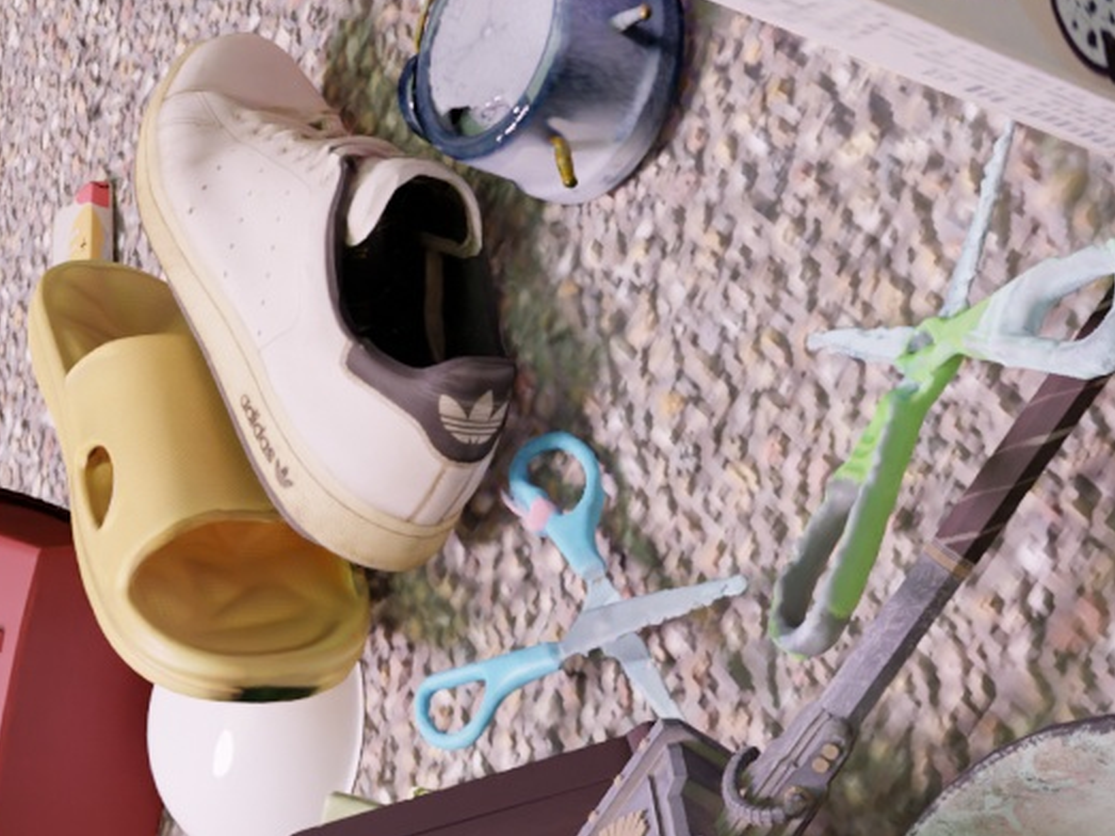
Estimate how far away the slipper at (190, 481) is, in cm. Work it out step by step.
Edges: (50, 266), (330, 689)
Actual span across the line of sight ≈ 18.7 cm
Span in the image = √((330 − 50)² + (689 − 266)²) = 507 px
Focal length ≈ 1960 px
Depth = focal length × actual span ÷ span in the image = 1960 × 18.7 ÷ 507 = 72.3 cm
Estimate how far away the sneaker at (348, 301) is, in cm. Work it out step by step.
Edges: (202, 41), (439, 551)
Actual span across the line of sight ≈ 19.7 cm
Span in the image = √((439 − 202)² + (551 − 41)²) = 562 px
Depth = focal length × actual span ÷ span in the image = 1960 × 19.7 ÷ 562 = 68.7 cm
